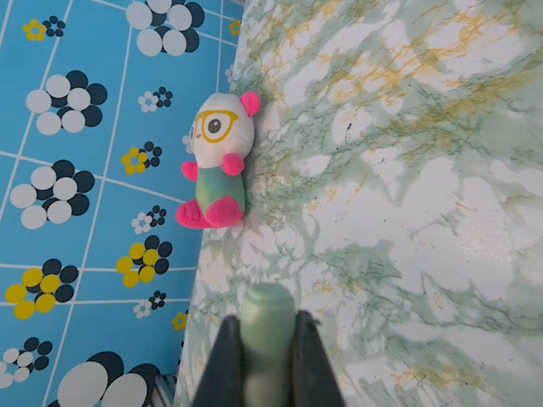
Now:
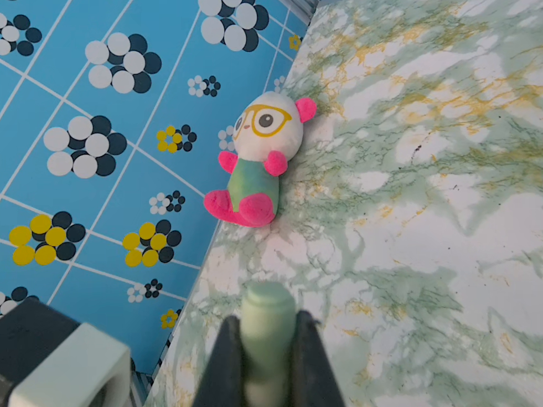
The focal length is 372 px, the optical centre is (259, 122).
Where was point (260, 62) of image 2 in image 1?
[206, 58]
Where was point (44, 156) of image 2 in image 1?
[16, 215]
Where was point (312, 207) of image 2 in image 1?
[273, 198]
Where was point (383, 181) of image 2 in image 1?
[326, 163]
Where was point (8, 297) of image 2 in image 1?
[21, 350]
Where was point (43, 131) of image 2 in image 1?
[8, 192]
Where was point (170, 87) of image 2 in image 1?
[122, 111]
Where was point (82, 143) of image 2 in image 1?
[50, 191]
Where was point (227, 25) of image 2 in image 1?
[163, 32]
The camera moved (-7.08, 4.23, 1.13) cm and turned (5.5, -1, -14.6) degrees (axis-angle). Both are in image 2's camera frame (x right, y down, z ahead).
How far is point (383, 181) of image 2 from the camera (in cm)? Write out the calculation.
In image 1: (326, 163)
Lens distortion: small
With the camera's turn undone = (326, 163) rotated by (-5.5, 1, 14.6) degrees = (317, 216)
Shift in x = 317 - 383 = -66 px
Pixels from centre = 317 - 259 = 58 px
Depth = (focal length · move right - pixels from centre · move ahead) / shift = (372 · (-7.08) - 58 · 1.13) / (-66) = (-2633.76 - 65.54) / (-66) = -2699.3 / (-66) = 40.9 cm
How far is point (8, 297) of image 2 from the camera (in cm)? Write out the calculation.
In image 1: (21, 350)
Lens distortion: small, but non-square pixels can throw off triangulation
Depth ≈ 54.6 cm
